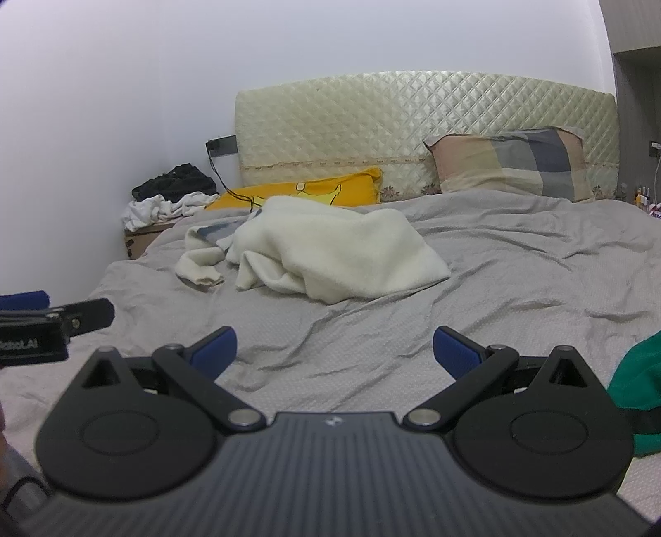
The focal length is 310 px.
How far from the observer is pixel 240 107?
116.5 cm

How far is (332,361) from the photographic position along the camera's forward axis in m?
0.352

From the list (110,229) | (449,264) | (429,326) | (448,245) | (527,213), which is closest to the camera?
(429,326)

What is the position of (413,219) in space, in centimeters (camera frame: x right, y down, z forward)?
(20.0, -10.0, 78.4)

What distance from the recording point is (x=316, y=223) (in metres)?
0.553

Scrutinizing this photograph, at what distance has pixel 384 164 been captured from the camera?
3.784ft

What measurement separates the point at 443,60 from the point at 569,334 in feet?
3.803

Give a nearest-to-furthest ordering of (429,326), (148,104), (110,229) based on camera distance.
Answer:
(429,326) → (110,229) → (148,104)

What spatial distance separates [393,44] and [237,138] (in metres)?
0.781

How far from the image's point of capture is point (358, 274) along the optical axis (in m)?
0.495

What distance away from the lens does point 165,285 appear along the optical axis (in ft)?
1.882

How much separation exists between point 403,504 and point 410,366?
12.28 inches

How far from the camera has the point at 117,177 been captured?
102.4 centimetres

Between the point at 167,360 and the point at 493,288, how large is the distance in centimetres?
48.8

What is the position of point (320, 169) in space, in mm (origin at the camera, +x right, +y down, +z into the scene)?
(-67, -352, 1192)

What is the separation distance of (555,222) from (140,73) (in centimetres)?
174.8

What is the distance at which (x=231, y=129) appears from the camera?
1.268 m

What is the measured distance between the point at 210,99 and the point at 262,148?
1.338ft

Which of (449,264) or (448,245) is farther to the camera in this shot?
(448,245)

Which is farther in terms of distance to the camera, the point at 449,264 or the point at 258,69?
the point at 258,69

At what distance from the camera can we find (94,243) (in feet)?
3.029

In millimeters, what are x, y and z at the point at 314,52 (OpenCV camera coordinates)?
(-97, -866, 1085)

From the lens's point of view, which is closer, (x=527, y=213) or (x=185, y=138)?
(x=527, y=213)
